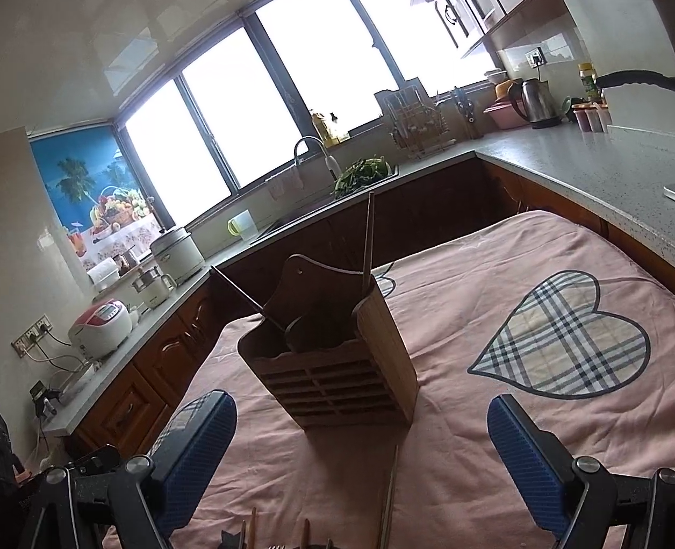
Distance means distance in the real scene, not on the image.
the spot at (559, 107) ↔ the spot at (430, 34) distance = 1.03 metres
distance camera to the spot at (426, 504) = 0.21 metres
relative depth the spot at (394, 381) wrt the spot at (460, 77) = -1.40 metres
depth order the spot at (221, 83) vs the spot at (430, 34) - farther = the spot at (221, 83)
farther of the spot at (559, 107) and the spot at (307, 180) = the spot at (307, 180)
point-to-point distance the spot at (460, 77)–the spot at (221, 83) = 1.60 metres
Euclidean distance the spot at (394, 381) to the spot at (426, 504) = 0.12 metres
